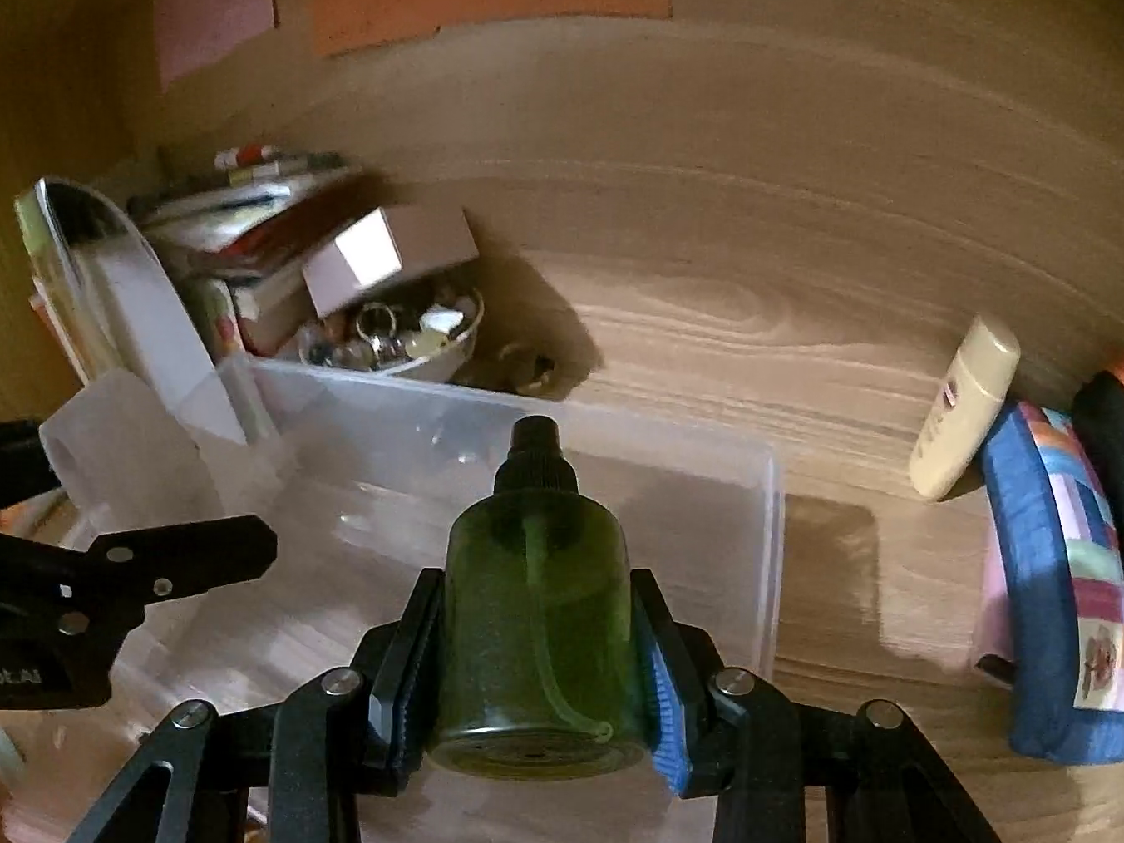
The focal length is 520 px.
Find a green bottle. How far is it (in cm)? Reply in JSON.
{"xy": [538, 654], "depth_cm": 8.0}
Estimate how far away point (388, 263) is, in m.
0.228
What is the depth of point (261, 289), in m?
0.239
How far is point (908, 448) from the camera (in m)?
0.244
